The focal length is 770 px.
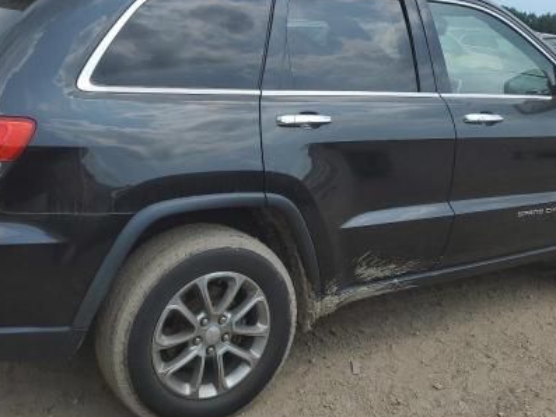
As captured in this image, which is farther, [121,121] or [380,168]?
[380,168]

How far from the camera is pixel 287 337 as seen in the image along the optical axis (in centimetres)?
320

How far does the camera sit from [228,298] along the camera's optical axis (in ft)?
9.80

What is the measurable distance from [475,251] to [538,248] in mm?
523

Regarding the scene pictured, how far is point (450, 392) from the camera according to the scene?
343 centimetres

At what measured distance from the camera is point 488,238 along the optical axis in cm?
382

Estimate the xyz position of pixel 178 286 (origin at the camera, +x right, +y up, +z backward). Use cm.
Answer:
(-37, -28, -284)

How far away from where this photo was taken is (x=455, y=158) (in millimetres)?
3558

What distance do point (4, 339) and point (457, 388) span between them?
76.6 inches

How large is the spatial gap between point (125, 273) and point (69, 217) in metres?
0.34

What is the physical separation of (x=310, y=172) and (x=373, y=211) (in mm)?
416

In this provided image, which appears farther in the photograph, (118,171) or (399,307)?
(399,307)

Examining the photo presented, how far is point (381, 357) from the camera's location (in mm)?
3735

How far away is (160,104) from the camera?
2.78m

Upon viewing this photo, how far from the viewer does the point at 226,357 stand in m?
3.11

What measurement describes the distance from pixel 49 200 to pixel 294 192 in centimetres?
96

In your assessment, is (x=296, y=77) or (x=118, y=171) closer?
(x=118, y=171)

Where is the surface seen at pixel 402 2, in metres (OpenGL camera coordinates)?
(0.58, 0.95, -3.54)

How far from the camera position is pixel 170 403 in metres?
2.94

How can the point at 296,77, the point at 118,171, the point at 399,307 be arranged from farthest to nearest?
the point at 399,307 → the point at 296,77 → the point at 118,171

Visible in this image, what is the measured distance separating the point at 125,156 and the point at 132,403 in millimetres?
945

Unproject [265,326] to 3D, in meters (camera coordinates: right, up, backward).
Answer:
(-0.05, -0.47, -3.10)

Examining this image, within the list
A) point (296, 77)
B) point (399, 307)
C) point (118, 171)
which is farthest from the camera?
point (399, 307)
